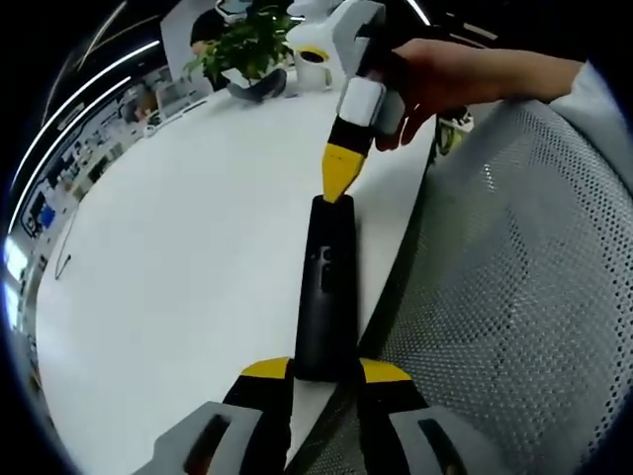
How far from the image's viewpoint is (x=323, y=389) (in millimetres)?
110

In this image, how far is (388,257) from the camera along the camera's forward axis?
16.5cm

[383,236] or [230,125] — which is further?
[230,125]

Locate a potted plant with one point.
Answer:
(252, 45)

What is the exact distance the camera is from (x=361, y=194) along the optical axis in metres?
0.21

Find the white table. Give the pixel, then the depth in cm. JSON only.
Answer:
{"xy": [178, 257], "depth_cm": 18.0}

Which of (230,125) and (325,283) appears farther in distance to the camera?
(230,125)

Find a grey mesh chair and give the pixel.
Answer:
(514,297)

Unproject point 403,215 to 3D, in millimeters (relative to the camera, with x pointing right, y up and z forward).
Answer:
(73, 38, 189)

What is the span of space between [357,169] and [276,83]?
0.54m

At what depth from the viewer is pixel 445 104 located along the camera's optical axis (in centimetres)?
12.5

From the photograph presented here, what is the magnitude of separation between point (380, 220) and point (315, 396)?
154 millimetres

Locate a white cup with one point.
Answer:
[313, 61]

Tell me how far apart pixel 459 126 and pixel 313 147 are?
1.01m

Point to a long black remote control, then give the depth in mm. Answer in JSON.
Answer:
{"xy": [326, 282], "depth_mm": 126}

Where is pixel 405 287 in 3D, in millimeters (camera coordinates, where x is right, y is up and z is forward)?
(62, -26, 159)

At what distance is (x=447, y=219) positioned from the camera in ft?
0.54

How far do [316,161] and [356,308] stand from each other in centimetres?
19.6

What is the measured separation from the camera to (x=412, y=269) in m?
0.17

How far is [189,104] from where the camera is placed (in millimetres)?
1705

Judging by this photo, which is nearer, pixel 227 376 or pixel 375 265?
pixel 227 376

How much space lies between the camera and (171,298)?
0.509 feet
